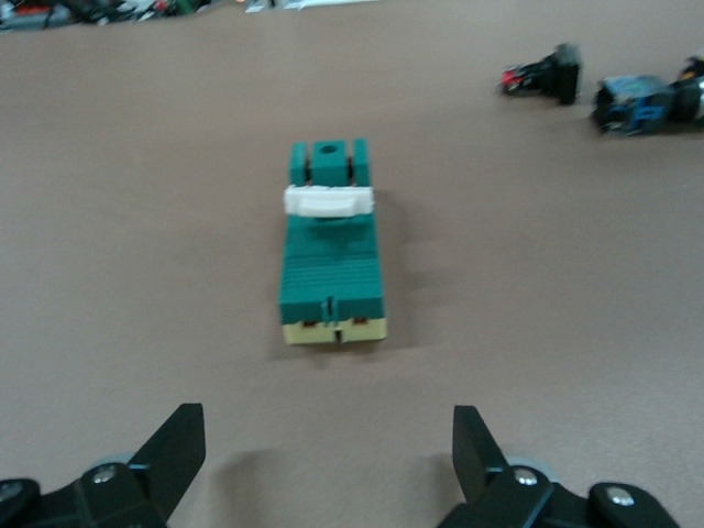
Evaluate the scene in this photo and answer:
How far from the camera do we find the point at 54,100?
42.5cm

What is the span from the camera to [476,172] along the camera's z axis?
281 millimetres

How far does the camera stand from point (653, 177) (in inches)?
10.37

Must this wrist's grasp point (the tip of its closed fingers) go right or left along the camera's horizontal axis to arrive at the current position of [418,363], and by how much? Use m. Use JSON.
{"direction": "right", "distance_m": 0.037}

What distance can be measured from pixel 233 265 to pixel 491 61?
34.9cm

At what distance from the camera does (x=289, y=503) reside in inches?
5.60

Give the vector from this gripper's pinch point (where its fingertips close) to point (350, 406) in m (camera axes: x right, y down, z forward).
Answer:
(0.008, -0.008, 0.002)

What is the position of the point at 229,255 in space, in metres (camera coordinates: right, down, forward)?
(-0.070, -0.007, 0.237)

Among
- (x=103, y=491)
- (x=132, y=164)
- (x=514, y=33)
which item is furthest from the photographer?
(x=514, y=33)

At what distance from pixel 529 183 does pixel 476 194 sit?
0.119ft

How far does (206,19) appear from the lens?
622 millimetres

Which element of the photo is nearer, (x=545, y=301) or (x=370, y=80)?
(x=545, y=301)

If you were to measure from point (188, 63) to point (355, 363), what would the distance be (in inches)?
17.79

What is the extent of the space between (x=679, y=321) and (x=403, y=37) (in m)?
0.437

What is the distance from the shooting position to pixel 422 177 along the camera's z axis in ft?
0.922

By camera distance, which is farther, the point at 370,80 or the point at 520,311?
the point at 370,80

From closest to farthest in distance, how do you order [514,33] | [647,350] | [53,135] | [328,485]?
[328,485] → [647,350] → [53,135] → [514,33]

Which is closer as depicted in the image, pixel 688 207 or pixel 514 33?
pixel 688 207

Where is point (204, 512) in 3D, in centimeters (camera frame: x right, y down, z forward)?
(-5.1, 8.2, 14.2)

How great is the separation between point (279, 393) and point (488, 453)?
87 mm

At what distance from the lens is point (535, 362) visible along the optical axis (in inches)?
6.89

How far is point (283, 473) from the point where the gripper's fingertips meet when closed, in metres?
0.023

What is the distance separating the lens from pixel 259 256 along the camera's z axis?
234 millimetres

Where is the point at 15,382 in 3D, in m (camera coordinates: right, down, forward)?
(-0.148, 0.050, 0.184)

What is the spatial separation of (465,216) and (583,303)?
8.2 centimetres

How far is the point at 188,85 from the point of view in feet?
1.416

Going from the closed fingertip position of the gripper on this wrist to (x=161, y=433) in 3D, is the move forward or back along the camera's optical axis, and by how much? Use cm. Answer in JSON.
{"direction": "back", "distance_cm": 3.7}
